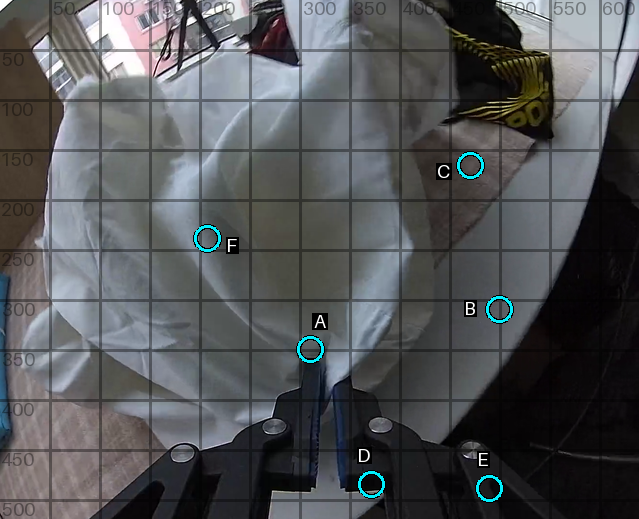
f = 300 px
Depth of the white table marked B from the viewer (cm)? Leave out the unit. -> 17.2
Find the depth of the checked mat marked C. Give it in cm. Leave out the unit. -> 24.4
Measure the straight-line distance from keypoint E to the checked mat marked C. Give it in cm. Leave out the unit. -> 26.5
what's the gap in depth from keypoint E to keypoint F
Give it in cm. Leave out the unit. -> 5.2
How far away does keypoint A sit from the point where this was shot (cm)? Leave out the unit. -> 10.8
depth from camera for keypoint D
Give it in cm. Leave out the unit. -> 5.8
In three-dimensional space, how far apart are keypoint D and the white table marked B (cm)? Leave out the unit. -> 15.9
